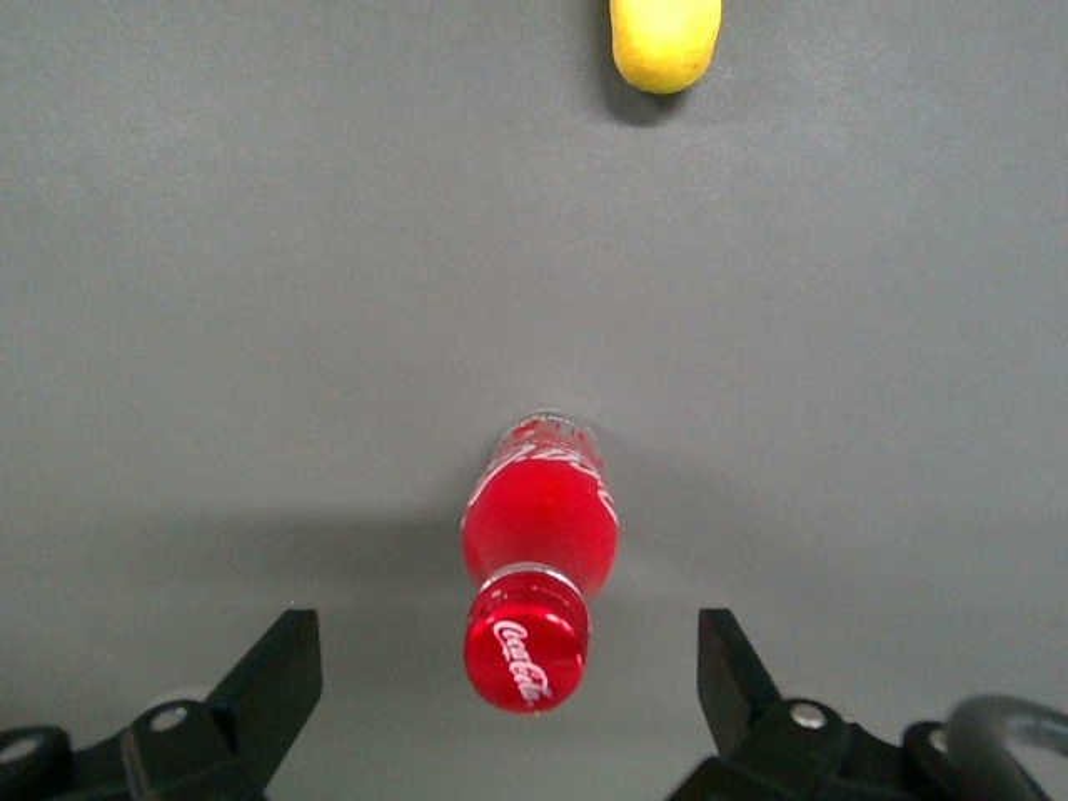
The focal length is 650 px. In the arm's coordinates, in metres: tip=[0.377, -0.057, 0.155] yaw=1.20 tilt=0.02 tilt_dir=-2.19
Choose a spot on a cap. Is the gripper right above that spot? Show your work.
Cap: at (524, 661)
Spot straight below the gripper: (501, 621)
Error right in the picture ≈ 0.007 m
Error up in the picture ≈ 0.003 m
Picture right, in the arm's axes = (cos(yaw), sin(yaw)) = (cos(1.20), sin(1.20)) = (0.362, 0.932)
Picture up, in the arm's axes = (-sin(yaw), cos(yaw)) = (-0.932, 0.362)
Move = error right · picture right + error up · picture up = 0.007 · (0.362, 0.932) + 0.003 · (-0.932, 0.362) = (0.000, 0.008) m
Target = tip + move = (0.377, -0.057) + (0.000, 0.008) = (0.377, -0.049) m
Distance to move = √(0.000² + 0.008²) = 0.008 m
Lined up (within 0.02 m)? 0.008 < 0.02, so yes
